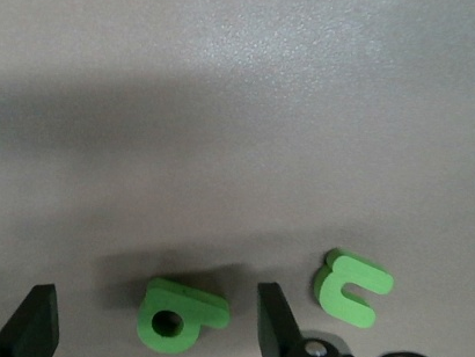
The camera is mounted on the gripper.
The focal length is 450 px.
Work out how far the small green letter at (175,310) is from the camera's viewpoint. About 6.4 in
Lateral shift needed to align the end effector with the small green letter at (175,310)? 0.3 in to the right
